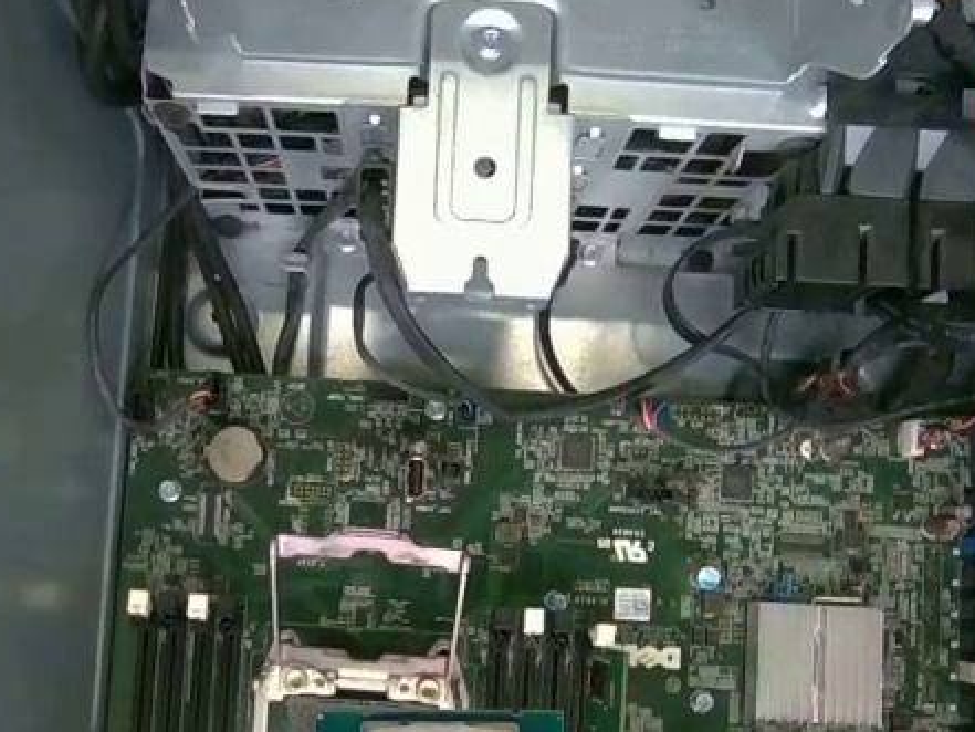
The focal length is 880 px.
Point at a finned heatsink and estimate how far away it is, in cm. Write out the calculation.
Pixel: (812, 662)
Edge pixels: (748, 665), (883, 665)
Size in pixels = 883 − 748 = 135 px
Real size ≈ 4.6 cm
Depth = focal length × real size ÷ size in pixels = 880 × 4.6 ÷ 135 = 30.0 cm
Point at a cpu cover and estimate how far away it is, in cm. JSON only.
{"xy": [365, 551], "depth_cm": 31.5}
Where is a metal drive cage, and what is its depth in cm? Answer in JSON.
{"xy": [487, 153], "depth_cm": 24.0}
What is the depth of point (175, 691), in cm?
31.1
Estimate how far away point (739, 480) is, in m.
0.314
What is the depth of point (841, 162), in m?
0.243
